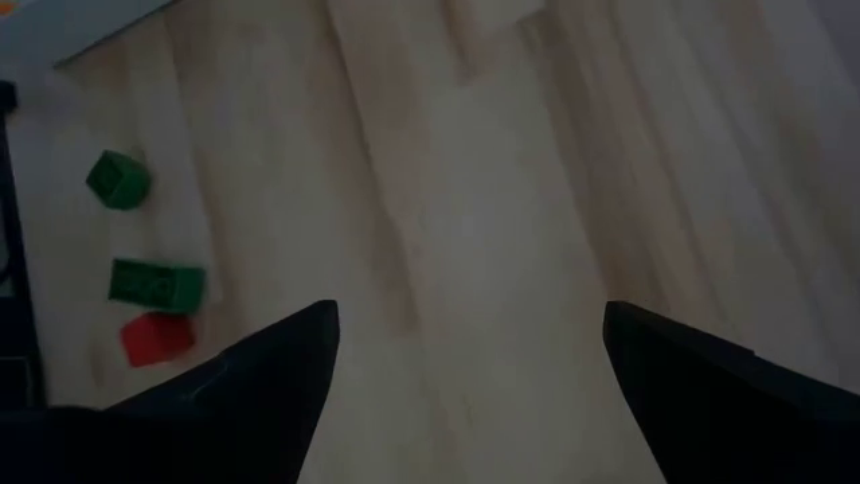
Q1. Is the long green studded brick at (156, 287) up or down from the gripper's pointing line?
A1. Down.

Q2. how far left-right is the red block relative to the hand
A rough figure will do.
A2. 0.20 meters to the left.

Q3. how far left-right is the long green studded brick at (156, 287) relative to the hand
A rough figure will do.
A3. 0.21 meters to the left.

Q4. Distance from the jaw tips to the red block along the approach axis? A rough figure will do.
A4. Around 0.16 meters.

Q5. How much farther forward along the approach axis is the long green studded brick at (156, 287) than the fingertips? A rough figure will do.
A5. Around 0.18 meters.

